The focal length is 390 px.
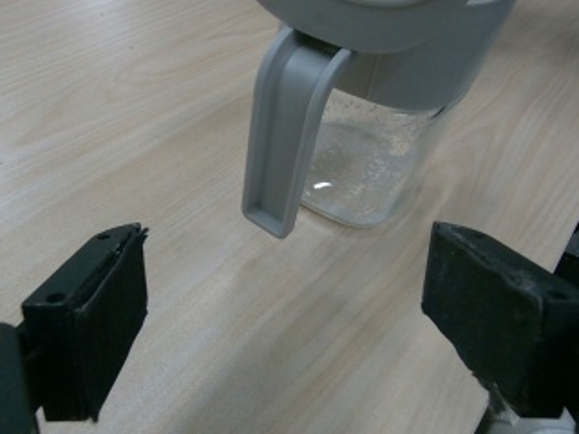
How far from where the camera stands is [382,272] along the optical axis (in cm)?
17.8

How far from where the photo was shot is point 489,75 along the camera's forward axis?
30.4 cm

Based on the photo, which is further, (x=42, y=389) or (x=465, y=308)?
(x=465, y=308)

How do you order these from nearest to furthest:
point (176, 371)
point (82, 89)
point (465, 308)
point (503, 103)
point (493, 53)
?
point (465, 308)
point (176, 371)
point (82, 89)
point (503, 103)
point (493, 53)

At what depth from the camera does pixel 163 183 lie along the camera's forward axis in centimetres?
19.4

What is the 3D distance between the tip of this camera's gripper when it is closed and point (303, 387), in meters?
0.060

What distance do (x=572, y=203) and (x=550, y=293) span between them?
0.619 ft

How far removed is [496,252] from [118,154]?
0.183 m

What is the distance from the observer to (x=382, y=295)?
17.0 centimetres

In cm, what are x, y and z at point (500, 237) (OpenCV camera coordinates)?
(10.2, 1.0, 20.0)

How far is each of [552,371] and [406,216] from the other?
0.436 ft

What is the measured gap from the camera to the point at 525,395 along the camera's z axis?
7.2 centimetres

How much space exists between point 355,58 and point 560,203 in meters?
0.170

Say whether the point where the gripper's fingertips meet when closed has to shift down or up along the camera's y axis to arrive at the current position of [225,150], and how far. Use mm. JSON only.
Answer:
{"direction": "up", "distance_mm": 44}

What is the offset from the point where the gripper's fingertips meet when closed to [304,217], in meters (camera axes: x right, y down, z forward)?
(0.007, -0.007, 0.078)

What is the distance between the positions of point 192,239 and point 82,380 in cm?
11.3

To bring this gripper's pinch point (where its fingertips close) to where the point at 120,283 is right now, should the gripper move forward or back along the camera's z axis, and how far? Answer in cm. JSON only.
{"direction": "back", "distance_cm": 3.5}

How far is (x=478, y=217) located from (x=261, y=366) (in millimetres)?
134

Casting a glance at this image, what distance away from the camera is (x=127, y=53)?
26.7 cm

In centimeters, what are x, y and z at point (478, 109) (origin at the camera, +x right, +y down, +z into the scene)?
(12.5, -7.2, 27.2)

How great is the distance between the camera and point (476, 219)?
0.206 meters

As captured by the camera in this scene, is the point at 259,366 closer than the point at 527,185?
Yes

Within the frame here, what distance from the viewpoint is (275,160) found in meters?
0.134

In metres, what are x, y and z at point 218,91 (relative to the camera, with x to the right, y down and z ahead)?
(-0.046, -0.081, 0.250)

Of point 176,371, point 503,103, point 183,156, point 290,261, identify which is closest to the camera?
point 176,371

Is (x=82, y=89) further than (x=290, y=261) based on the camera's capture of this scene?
Yes

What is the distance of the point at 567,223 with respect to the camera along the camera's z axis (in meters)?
0.213
